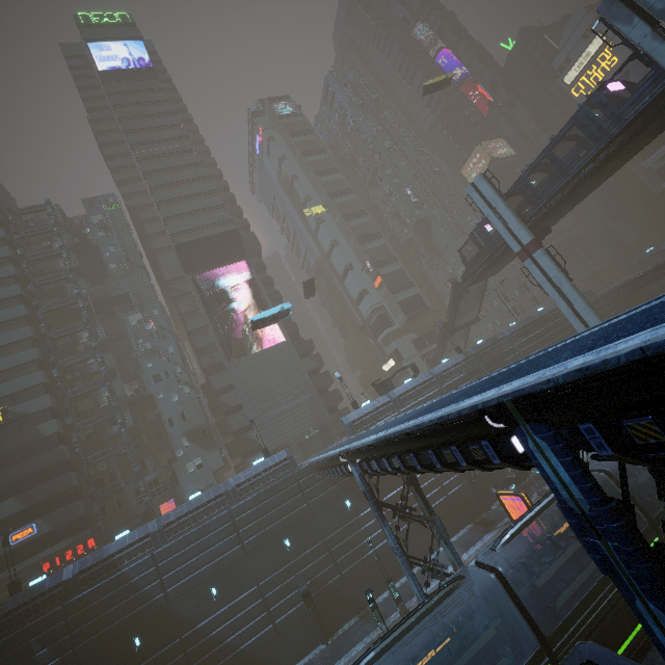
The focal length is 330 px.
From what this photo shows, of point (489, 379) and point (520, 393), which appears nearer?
point (520, 393)

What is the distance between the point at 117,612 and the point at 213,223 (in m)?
43.4

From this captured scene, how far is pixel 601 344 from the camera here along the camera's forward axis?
5480mm

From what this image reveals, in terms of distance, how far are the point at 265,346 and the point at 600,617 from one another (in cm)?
5834

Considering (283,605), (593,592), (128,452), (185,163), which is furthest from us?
(185,163)

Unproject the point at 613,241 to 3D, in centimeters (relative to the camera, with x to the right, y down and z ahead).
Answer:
(6218, -2011, 7356)

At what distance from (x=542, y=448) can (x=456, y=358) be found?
1355 inches

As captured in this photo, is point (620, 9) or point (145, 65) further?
point (145, 65)

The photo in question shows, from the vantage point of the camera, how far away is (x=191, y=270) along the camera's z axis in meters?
47.5

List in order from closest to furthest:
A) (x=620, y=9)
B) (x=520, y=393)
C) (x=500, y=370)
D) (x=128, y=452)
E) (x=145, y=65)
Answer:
(x=520, y=393) → (x=500, y=370) → (x=620, y=9) → (x=128, y=452) → (x=145, y=65)

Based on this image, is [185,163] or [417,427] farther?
[185,163]

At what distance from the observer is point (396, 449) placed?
39.4ft

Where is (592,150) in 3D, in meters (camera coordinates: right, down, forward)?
(18.75, -13.14, 23.95)

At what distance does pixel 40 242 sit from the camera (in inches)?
1823

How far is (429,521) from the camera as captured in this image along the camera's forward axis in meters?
17.9

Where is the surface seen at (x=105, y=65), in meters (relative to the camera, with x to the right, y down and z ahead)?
(-37.51, -44.04, 54.94)

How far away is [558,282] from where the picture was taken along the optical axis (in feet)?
92.7

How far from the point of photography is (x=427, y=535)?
99.0ft

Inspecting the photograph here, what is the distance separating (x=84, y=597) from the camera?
930 inches

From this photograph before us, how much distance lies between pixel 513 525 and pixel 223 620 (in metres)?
22.5

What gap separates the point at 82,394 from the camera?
38.4 metres

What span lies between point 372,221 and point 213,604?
62104 millimetres

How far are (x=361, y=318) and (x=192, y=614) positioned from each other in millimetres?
51487
